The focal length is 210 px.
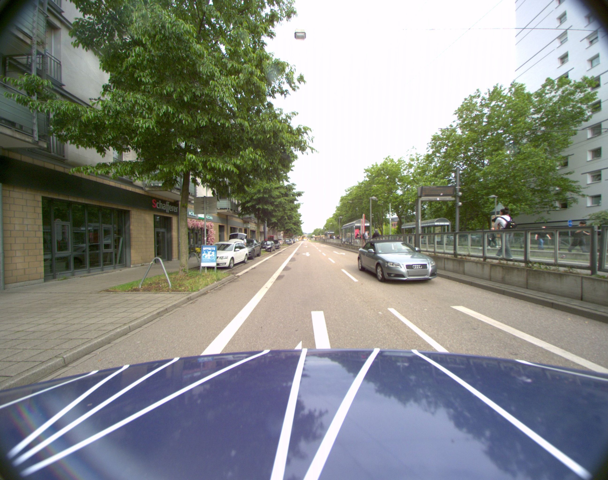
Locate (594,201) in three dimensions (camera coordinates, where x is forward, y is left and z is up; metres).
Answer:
(25.75, -34.91, 4.91)

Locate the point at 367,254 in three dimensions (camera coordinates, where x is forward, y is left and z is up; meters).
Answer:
(8.33, -2.43, -0.47)

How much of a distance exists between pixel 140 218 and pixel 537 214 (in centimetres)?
4777

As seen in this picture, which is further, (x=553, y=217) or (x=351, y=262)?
(x=553, y=217)

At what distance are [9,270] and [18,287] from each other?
605mm

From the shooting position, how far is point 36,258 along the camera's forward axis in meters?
7.11

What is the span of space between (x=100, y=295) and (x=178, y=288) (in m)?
2.00

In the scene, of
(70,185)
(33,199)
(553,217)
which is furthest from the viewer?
(553,217)

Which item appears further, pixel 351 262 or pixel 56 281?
pixel 351 262

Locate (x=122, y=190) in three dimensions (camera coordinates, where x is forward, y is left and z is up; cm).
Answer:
(1048, 898, 253)

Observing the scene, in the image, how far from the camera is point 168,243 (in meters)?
14.3

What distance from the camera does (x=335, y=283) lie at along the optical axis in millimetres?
7898

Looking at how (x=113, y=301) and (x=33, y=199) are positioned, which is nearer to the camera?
(x=113, y=301)

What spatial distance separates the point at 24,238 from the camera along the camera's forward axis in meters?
6.81

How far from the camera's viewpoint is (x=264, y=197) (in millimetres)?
22601

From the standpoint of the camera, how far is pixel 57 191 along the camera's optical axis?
24.8 ft

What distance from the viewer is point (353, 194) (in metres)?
59.9

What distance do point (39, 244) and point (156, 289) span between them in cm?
432

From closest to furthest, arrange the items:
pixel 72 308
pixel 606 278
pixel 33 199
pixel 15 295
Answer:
pixel 606 278 < pixel 72 308 < pixel 15 295 < pixel 33 199

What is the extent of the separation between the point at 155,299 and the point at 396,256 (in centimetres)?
780

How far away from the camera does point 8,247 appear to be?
6.43 metres

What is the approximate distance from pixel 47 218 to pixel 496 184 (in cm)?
4288

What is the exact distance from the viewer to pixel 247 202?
74.9 ft
